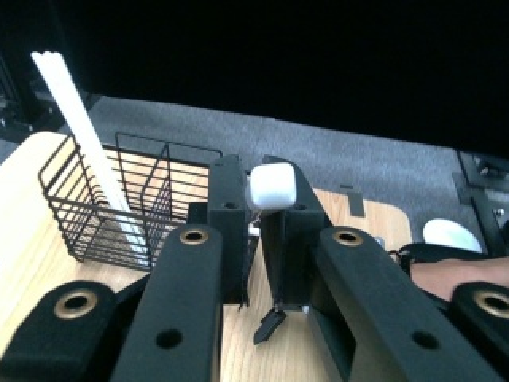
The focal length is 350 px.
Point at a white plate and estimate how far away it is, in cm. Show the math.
Position in the image: (446, 233)
Endpoints: (423, 228), (476, 238)
Apparent span = sqrt((476 - 423)**2 + (238 - 228)**2) = 54 px
Actual span ~ 19.8 cm
Depth = focal length * actual span / apparent span = 350 * 19.8 / 54 = 128.3 cm
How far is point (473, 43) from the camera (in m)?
1.002
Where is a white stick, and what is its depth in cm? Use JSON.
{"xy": [50, 61], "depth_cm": 33.8}
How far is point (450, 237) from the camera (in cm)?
124.0
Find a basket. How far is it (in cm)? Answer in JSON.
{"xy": [110, 236], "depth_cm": 43.9}
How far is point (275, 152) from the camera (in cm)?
152.6
